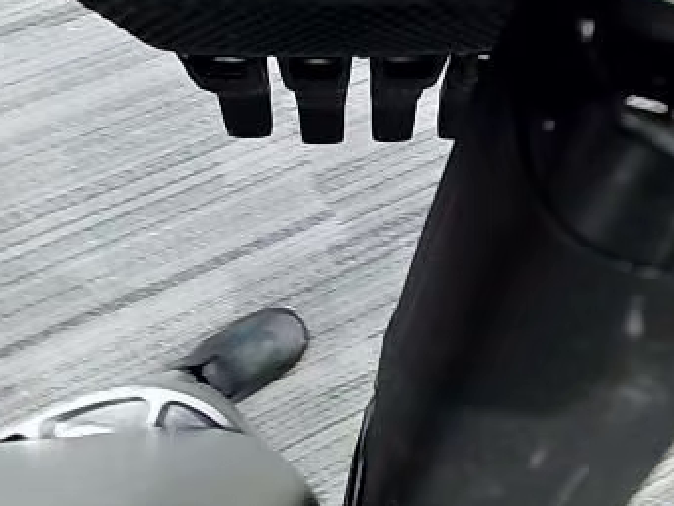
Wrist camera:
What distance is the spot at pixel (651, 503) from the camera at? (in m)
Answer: 0.650 meters
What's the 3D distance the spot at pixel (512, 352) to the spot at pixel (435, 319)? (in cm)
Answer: 0.9 centimeters
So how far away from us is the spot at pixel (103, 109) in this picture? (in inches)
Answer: 24.0 inches
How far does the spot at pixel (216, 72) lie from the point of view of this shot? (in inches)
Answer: 4.3 inches
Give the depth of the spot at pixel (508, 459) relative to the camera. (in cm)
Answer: 6.5 centimeters
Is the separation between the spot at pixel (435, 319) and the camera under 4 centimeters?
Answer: no
